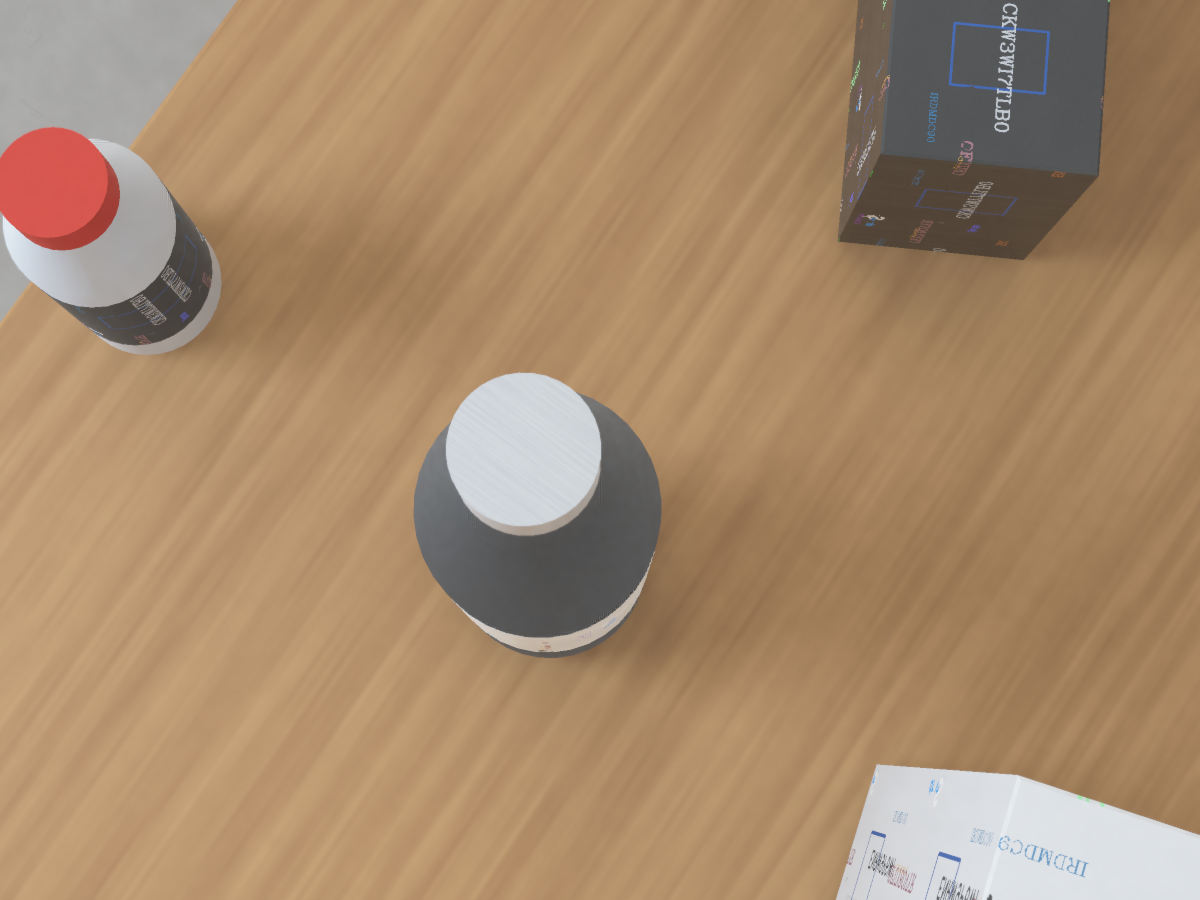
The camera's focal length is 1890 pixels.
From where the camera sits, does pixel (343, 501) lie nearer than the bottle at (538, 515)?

no

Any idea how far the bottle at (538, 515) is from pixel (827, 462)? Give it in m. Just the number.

0.250

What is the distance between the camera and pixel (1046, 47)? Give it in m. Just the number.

0.523

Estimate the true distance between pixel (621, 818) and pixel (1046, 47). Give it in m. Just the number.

0.260

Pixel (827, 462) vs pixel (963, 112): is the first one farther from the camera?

yes

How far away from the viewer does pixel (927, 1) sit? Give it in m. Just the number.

0.524

